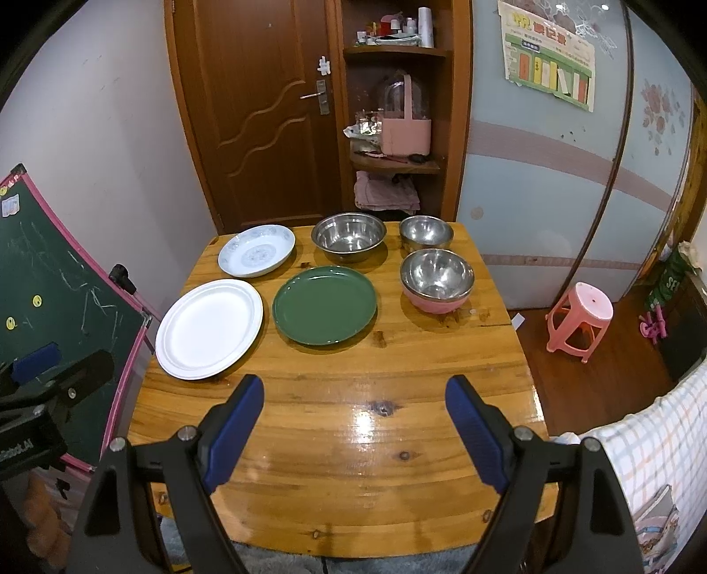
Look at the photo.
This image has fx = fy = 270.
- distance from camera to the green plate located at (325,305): 46.2 centimeters
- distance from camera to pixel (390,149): 84.8 centimeters
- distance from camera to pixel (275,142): 122.3 centimeters
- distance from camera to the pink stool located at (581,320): 89.6 centimeters
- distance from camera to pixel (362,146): 97.5 centimeters
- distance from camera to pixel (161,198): 101.2 centimeters
